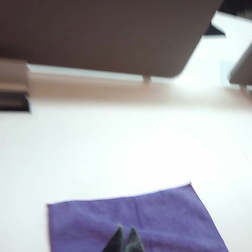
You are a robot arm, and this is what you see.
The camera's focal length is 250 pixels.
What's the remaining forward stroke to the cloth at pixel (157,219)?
26.3 centimetres.

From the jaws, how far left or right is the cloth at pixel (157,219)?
Right by 1.9 centimetres.

